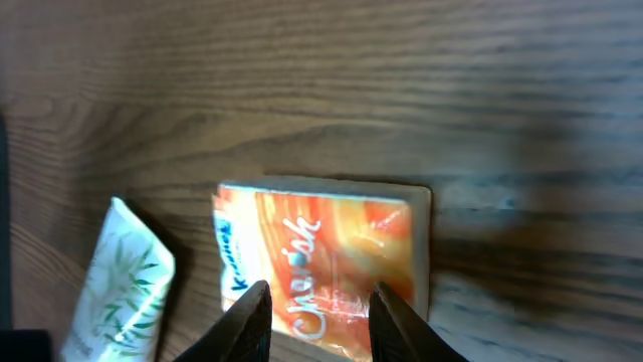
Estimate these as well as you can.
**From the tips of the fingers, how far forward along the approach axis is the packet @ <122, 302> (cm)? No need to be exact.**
5

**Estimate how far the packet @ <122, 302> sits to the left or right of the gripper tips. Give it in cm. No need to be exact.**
left by 10

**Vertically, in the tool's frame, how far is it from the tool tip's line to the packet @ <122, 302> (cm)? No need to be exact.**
down by 5

